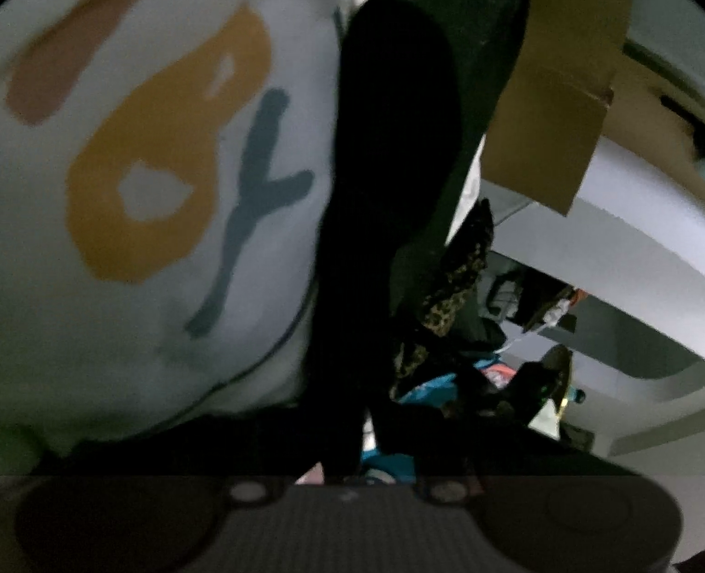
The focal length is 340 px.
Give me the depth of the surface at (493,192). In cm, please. 60.1 cm
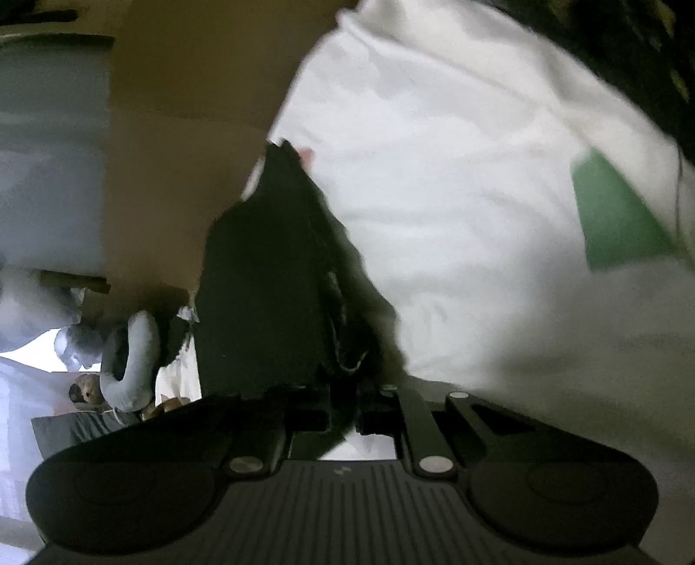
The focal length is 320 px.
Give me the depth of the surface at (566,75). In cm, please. 7.8 cm
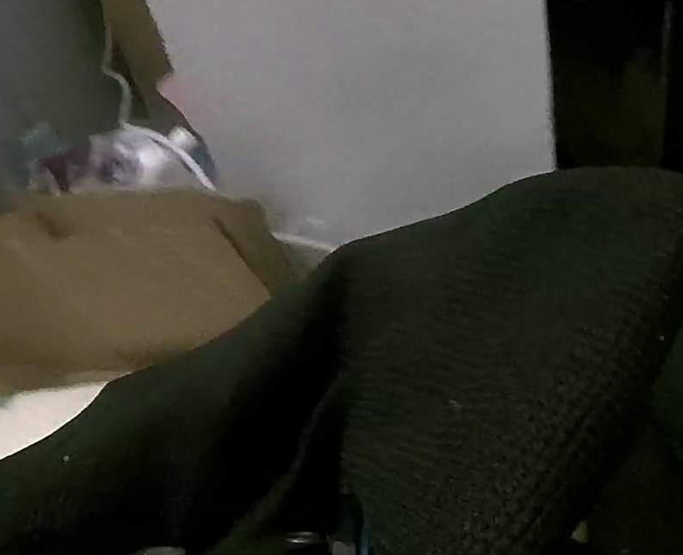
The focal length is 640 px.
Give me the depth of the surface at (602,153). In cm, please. 63.2 cm
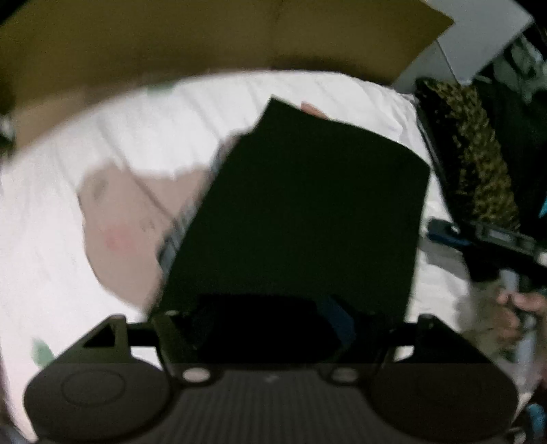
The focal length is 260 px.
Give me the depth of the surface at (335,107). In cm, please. 31.7 cm
